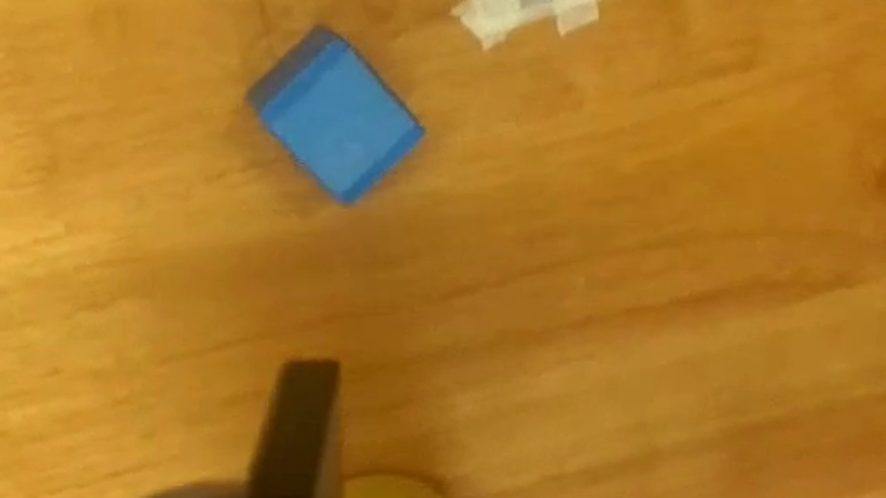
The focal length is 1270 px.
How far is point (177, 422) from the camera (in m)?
0.360
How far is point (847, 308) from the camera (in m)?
0.408
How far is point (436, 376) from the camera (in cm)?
37.7
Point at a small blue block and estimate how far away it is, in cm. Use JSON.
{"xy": [321, 101], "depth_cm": 31.4}
